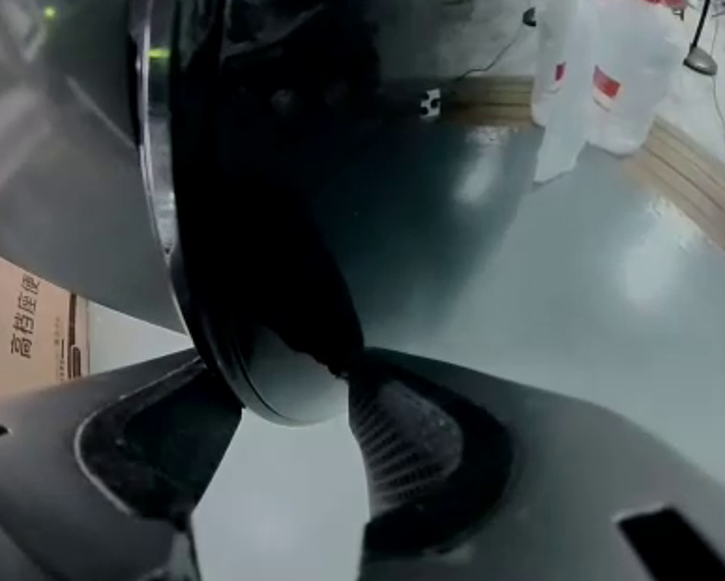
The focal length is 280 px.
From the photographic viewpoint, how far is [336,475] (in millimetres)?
577

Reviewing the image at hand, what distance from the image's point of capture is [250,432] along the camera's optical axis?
2.084 feet

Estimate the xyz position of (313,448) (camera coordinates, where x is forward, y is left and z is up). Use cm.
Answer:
(60.3, 9.1, -34.6)

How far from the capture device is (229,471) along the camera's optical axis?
23.75 inches

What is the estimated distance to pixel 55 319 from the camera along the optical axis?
0.678 metres

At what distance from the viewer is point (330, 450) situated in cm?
59.8

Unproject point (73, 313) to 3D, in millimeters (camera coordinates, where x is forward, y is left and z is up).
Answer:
(781, 1090, -171)

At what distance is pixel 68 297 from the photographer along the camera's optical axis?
0.772 meters

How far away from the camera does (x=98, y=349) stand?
79.4cm

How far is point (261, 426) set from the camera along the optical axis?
25.10 inches

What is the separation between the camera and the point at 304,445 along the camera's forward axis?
610mm
